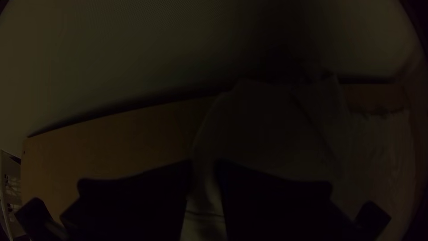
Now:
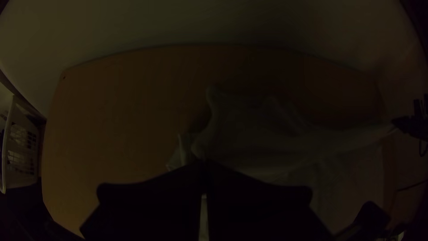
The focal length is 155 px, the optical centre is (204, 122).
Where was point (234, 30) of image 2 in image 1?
[257, 47]
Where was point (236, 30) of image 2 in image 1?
[261, 47]
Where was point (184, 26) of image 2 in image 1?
[145, 55]
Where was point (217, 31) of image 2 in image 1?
[220, 54]
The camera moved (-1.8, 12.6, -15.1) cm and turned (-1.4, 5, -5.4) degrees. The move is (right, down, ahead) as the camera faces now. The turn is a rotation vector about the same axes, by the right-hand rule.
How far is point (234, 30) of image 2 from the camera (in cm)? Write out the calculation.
In image 1: (257, 47)
Lens distortion: too large to triangulate
Depth ≈ 28.9 cm
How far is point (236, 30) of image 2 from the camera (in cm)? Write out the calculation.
In image 1: (261, 47)
Lens distortion: too large to triangulate
Depth ≈ 28.8 cm
